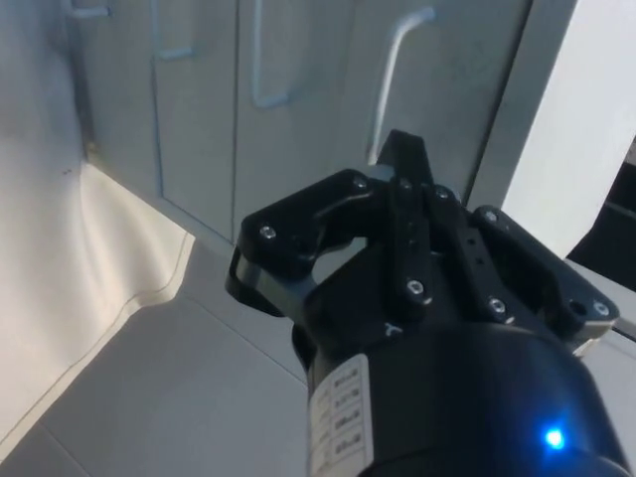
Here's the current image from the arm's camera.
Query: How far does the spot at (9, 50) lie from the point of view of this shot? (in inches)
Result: About 16.1 inches.
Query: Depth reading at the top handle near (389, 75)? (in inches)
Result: About 9.9 inches.
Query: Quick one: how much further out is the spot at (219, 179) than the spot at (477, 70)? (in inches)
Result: About 6.0 inches.
